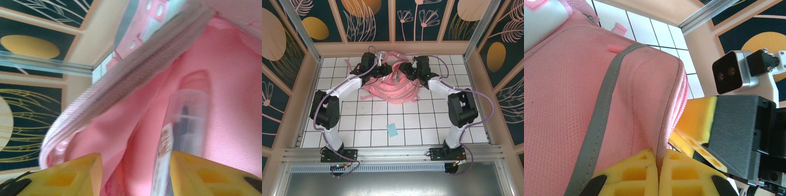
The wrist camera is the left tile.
What is the distance between the camera and the spot at pixel [115, 76], in mm? Just the number.

71

nearer the camera? the spot at pixel [5, 114] or the spot at pixel [40, 182]

spot at pixel [40, 182]

how far past the spot at pixel [175, 90] is the spot at pixel [23, 114], depth-wise
Use mm. Just the number.

465

Taking 91mm as the threshold, is the spot at pixel [156, 119] beyond it from the camera?

yes

